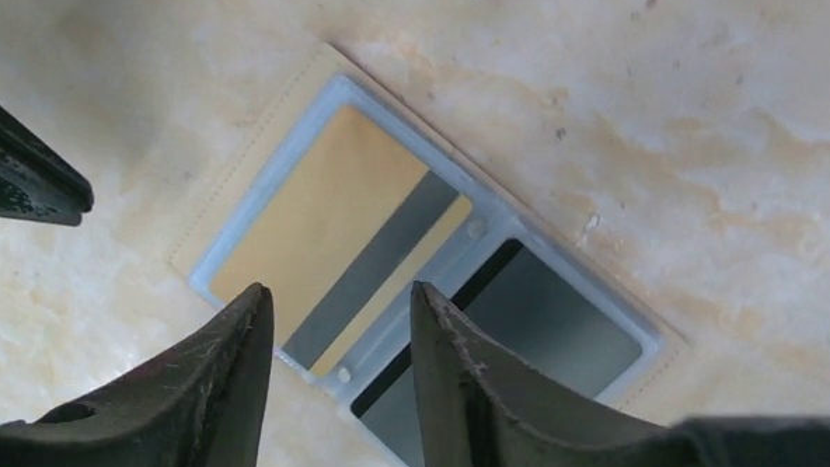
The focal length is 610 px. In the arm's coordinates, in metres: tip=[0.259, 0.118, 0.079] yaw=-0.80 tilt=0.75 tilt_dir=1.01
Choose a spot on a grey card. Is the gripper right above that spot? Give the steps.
Grey card: at (543, 324)
Spot straight below the gripper: (381, 247)
Offset right in the image ≈ 0.053 m
Offset up in the image ≈ -0.022 m
Image right, in the arm's axes = (cos(yaw), sin(yaw)) = (cos(-0.80), sin(-0.80)) = (0.697, -0.717)
Image up, in the arm's axes = (-sin(yaw), cos(yaw)) = (0.717, 0.697)
Move = offset right × image right + offset up × image up = 0.053 × (0.697, -0.717) + (-0.022) × (0.717, 0.697) = (0.021, -0.053) m
Target = tip + move = (0.259, 0.118) + (0.021, -0.053) = (0.280, 0.065) m
Distance to move = √(0.021² + (-0.053)²) = 0.057 m
Lined up (within 0.02 m)? 0.057 ≥ 0.02, so no
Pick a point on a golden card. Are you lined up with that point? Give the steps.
Golden card: at (324, 215)
Spot straight below the gripper: (381, 247)
Offset right in the image ≈ -0.019 m
Offset up in the image ≈ 0.010 m
Image right, in the arm's axes = (cos(yaw), sin(yaw)) = (cos(-0.80), sin(-0.80)) = (0.697, -0.717)
Image up, in the arm's axes = (-sin(yaw), cos(yaw)) = (0.717, 0.697)
Move = offset right × image right + offset up × image up = -0.019 × (0.697, -0.717) + 0.010 × (0.717, 0.697) = (-0.006, 0.021) m
Target = tip + move = (0.259, 0.118) + (-0.006, 0.021) = (0.253, 0.139) m
Distance to move = √((-0.006)² + 0.021²) = 0.022 m
Lined up (within 0.02 m)? 0.022 ≥ 0.02, so no
